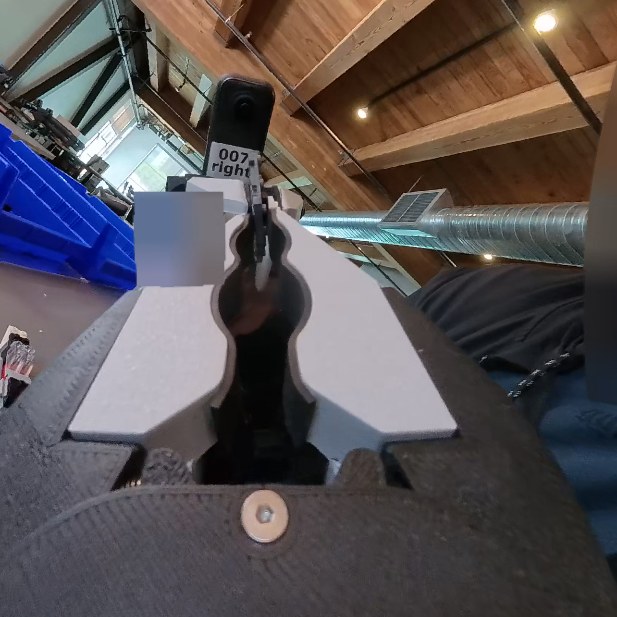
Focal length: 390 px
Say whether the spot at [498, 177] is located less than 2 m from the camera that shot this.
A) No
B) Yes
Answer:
A) No
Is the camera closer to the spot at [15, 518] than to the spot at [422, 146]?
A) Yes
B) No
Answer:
A) Yes
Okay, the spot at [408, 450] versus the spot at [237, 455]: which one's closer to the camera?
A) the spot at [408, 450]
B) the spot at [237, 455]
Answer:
A) the spot at [408, 450]
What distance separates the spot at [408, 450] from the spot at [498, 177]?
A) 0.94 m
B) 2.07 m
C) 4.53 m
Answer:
C) 4.53 m
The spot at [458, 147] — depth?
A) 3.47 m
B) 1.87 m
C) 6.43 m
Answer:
A) 3.47 m
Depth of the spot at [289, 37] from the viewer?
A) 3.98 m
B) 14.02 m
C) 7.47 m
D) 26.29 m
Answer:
A) 3.98 m
